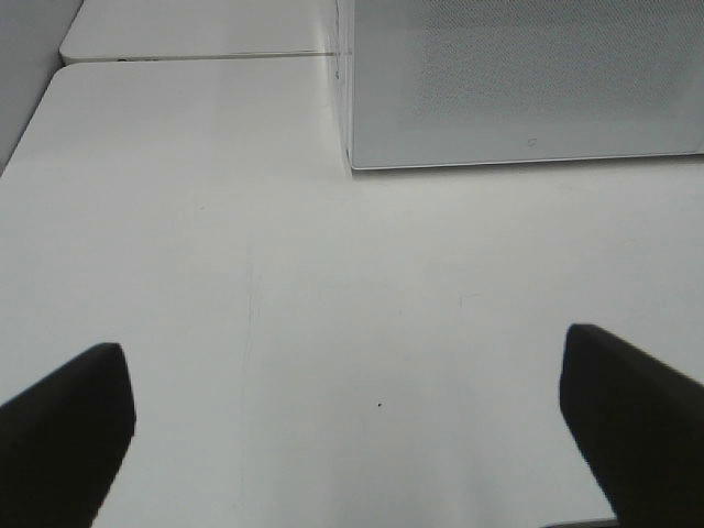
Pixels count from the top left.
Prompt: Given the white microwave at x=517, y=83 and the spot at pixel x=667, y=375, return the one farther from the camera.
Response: That's the white microwave at x=517, y=83.

